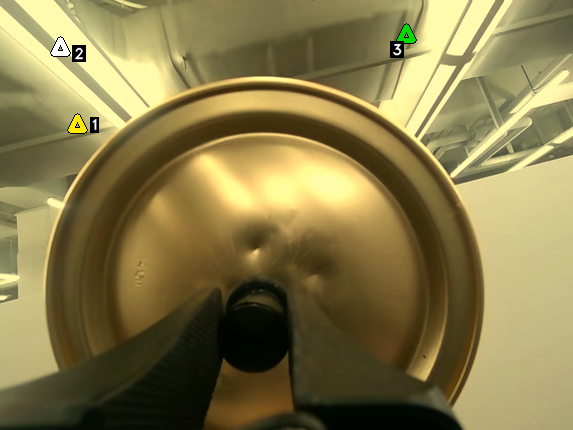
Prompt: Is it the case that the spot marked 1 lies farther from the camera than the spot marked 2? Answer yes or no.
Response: yes

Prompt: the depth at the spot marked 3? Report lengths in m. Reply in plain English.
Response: The spot marked 3 lies at roughly 2.05 meters from the camera.

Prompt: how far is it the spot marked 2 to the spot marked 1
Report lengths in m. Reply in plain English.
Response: distance from the spot marked 2 to the spot marked 1 is roughly 0.82 meters

